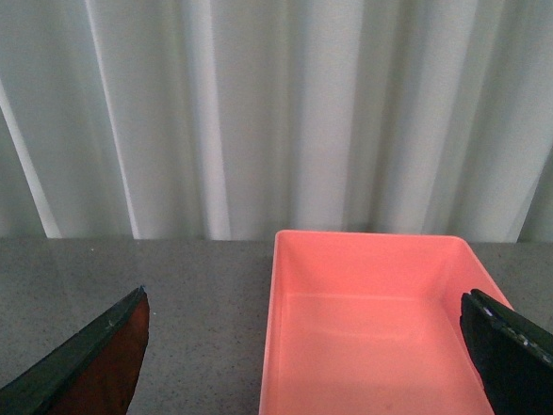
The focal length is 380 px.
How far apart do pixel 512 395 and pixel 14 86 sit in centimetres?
67.7

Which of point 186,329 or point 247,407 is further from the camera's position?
point 186,329

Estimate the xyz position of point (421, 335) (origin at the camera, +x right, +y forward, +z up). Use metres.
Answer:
(0.186, 0.480, -0.165)

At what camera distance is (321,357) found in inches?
17.57

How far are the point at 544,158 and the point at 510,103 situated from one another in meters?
0.102

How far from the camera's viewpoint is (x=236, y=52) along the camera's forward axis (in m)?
0.531

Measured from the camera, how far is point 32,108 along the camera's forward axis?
0.569 metres

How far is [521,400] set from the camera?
79mm

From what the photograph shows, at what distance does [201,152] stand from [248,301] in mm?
254

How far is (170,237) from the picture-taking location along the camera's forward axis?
0.712m

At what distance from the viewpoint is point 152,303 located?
53.2cm

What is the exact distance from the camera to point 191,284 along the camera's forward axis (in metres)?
0.571

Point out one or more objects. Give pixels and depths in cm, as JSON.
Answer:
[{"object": "salmon-pink bin", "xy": [371, 353], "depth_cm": 45.4}]

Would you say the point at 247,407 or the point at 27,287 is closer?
the point at 247,407

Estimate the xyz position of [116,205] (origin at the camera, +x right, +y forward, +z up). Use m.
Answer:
(-0.297, 0.687, 0.003)

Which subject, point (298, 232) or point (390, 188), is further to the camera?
point (390, 188)

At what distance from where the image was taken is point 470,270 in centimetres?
46.0

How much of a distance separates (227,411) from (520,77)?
0.592 m
